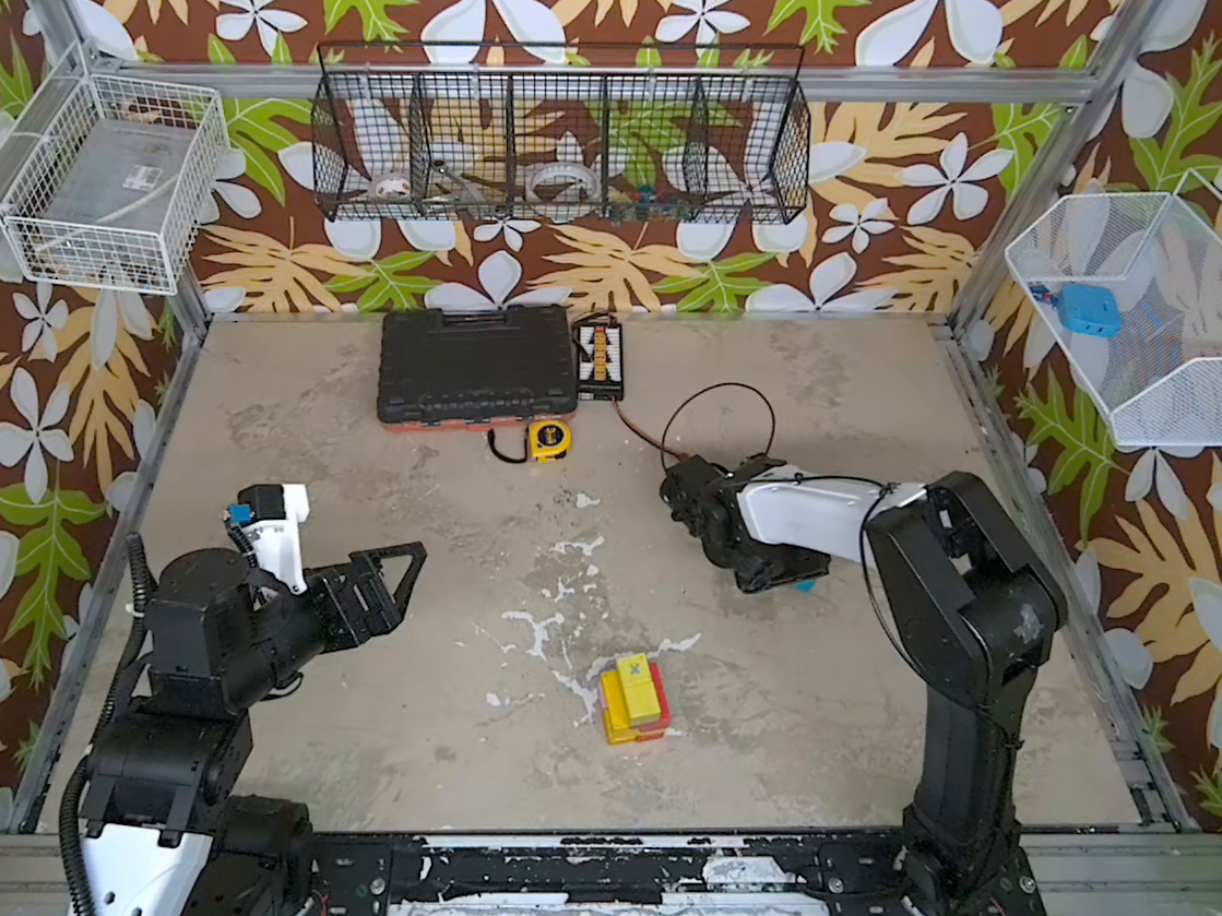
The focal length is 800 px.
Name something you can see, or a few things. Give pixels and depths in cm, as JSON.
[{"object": "black tool case", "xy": [478, 365], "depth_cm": 113.3}, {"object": "black battery holder box", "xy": [600, 346], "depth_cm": 116.8}, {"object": "blue object in basket", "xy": [1084, 309], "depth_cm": 87.0}, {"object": "yellow tape measure", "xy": [550, 438], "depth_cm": 105.7}, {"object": "black base rail", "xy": [430, 881], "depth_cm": 76.1}, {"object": "white wire basket", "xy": [117, 175], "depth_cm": 87.9}]
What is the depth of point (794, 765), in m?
0.830
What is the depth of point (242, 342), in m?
1.214
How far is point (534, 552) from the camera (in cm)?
98.1
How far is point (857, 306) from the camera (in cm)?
125.8
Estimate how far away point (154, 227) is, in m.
0.772
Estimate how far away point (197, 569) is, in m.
0.542
